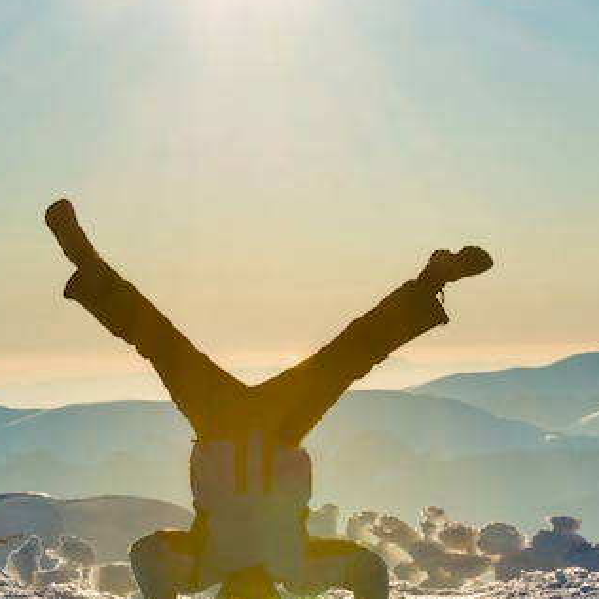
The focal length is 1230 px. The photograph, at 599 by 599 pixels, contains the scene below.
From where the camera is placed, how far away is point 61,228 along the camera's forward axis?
971cm

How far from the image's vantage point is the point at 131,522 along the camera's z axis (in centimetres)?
2896

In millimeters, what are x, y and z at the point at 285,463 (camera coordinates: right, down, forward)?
(-106, 1226, 9117)

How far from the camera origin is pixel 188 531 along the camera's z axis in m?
9.26

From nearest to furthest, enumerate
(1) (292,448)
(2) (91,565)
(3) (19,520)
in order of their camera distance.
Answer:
(1) (292,448)
(2) (91,565)
(3) (19,520)

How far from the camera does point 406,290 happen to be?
9.49 m

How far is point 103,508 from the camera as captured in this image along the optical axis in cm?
2888

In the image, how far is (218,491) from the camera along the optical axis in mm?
8985

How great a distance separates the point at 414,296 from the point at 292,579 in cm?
233

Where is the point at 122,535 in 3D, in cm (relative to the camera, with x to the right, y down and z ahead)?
(-409, 545, 2802)

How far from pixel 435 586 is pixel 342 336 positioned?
4.59 meters

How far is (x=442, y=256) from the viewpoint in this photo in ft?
31.0

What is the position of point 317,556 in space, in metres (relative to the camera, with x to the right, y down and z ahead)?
(0.14, 1.93, 9.15)

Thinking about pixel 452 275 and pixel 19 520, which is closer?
pixel 452 275

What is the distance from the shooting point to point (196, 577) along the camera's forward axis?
8967 mm

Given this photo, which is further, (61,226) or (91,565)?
(91,565)

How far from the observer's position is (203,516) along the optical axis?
9.07m

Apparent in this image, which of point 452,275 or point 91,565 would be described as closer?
point 452,275

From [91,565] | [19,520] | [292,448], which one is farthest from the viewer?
[19,520]

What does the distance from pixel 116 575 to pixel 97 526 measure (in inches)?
647

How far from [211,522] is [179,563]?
0.39m

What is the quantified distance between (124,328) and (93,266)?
1.80ft

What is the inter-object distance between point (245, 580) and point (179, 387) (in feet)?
5.52
